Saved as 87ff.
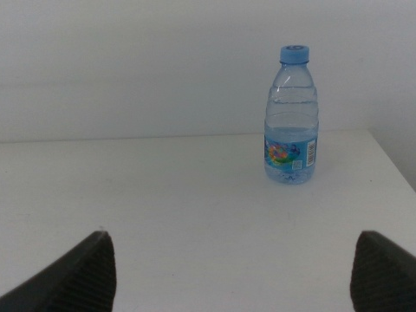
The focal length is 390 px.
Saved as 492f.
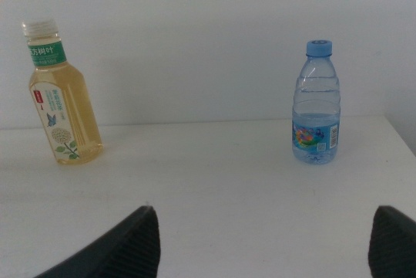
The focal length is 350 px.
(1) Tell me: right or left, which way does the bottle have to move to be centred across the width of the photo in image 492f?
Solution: right
